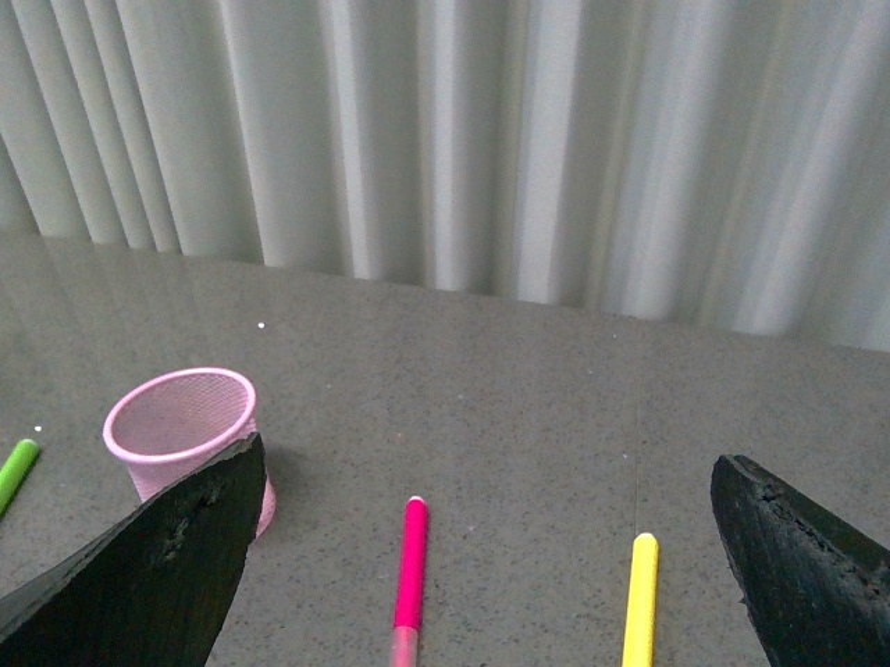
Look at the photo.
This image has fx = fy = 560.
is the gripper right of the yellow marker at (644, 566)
No
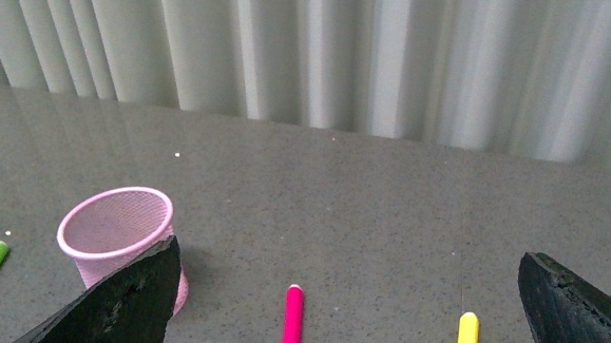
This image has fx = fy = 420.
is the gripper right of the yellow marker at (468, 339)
No
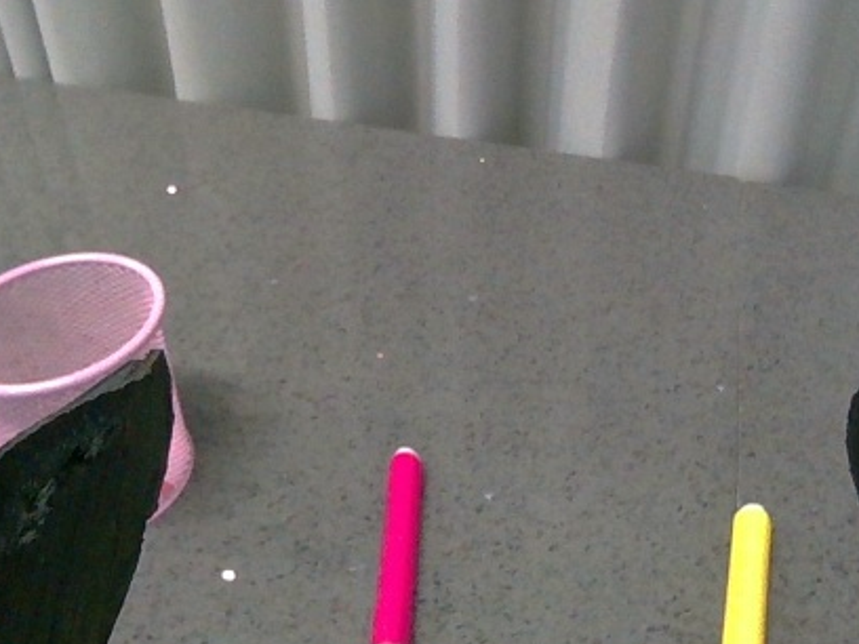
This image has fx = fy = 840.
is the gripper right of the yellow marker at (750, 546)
No
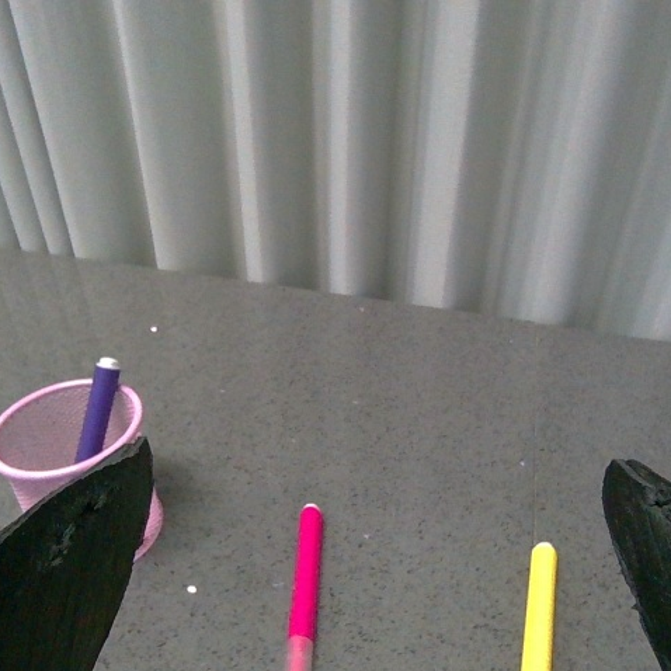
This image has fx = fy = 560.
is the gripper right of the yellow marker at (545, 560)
No
